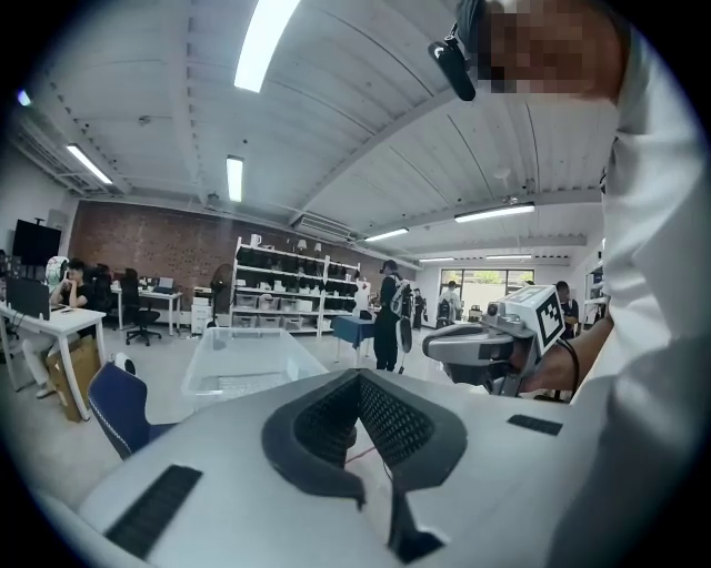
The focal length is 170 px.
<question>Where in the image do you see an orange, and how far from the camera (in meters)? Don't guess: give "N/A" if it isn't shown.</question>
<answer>N/A</answer>
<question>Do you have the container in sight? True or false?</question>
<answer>True.</answer>
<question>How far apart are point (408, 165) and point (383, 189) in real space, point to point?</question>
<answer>It comes to 0.66 m.</answer>
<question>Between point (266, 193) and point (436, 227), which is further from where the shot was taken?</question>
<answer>point (436, 227)</answer>
